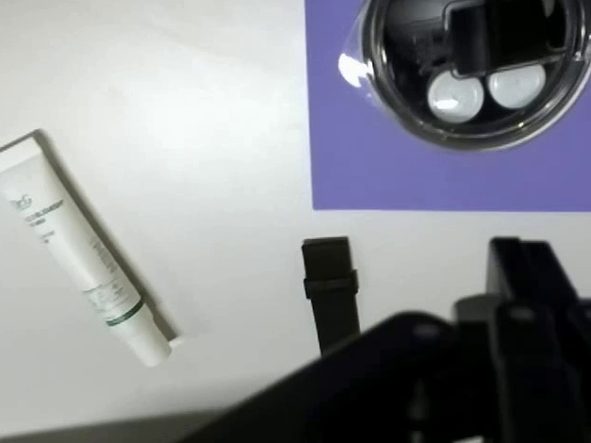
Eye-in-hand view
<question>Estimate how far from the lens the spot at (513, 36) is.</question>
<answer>23.7 centimetres.</answer>
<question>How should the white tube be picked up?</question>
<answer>Gently, without squeezing hard</answer>
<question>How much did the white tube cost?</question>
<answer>The photo doesn't show its price, so I can't tell.</answer>
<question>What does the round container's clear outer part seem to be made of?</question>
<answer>Clear plastic or glass</answer>
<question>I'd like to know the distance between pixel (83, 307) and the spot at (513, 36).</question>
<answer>29.9 centimetres.</answer>
